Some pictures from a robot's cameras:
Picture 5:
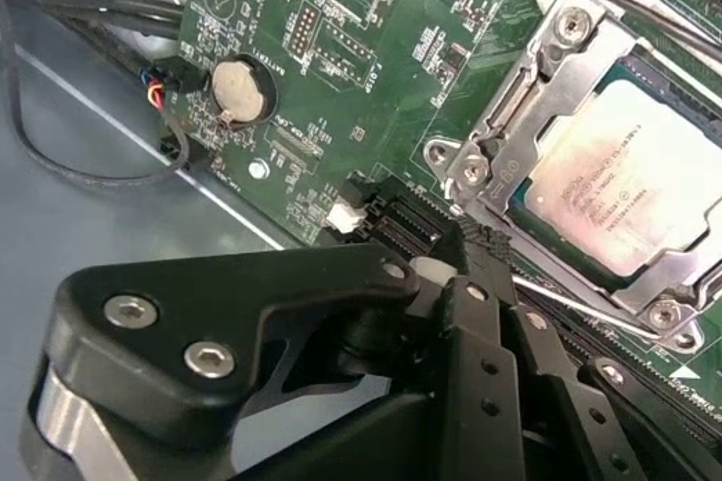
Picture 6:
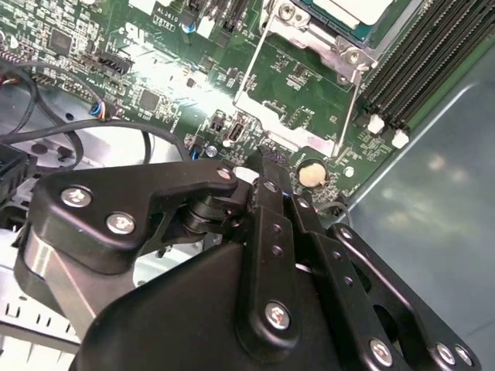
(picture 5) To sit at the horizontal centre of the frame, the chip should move left.
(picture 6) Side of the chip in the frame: left.
